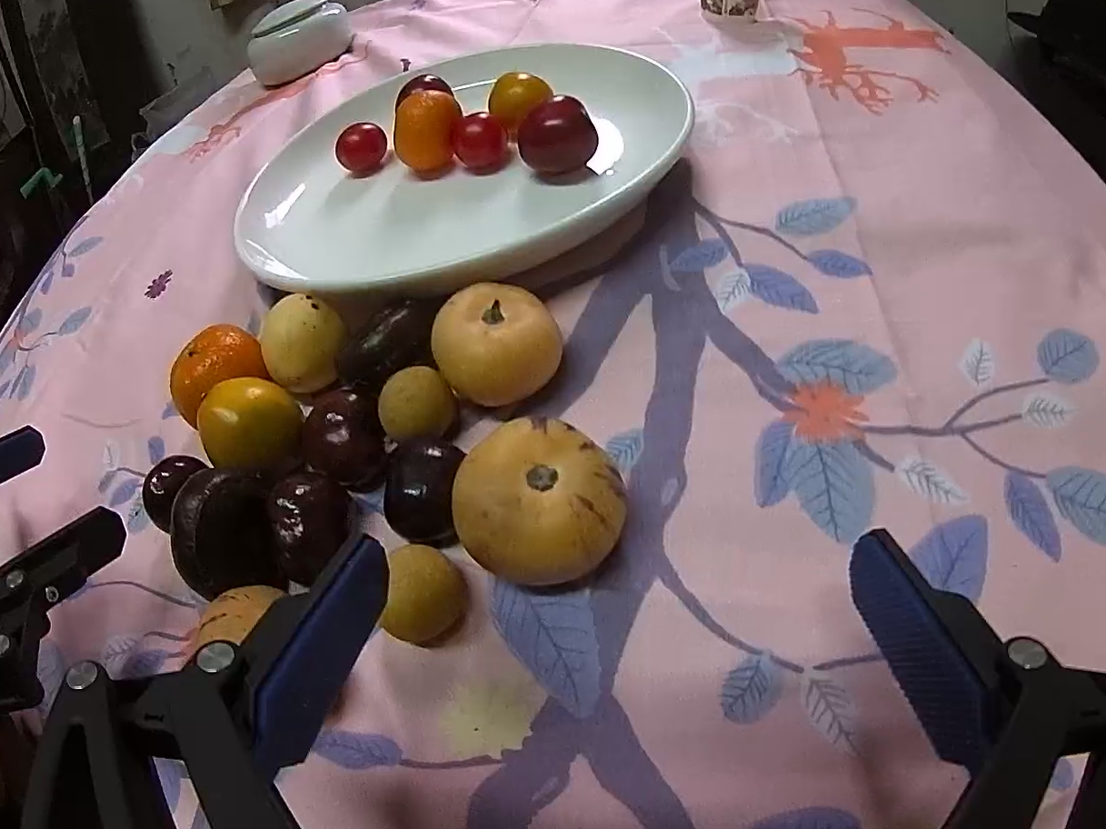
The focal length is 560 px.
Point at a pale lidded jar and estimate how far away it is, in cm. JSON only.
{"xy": [301, 40], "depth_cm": 48.1}
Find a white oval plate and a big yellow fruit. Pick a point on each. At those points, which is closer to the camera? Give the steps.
White oval plate: at (449, 267), depth ≈ 19.0 cm
Big yellow fruit: at (540, 504), depth ≈ 13.6 cm
Compare the depths: 13.6 < 19.0
Answer: big yellow fruit
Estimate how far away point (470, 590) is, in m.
0.151
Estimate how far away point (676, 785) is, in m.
0.108
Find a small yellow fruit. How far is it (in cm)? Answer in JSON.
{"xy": [423, 594], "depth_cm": 13.3}
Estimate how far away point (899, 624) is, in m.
0.085
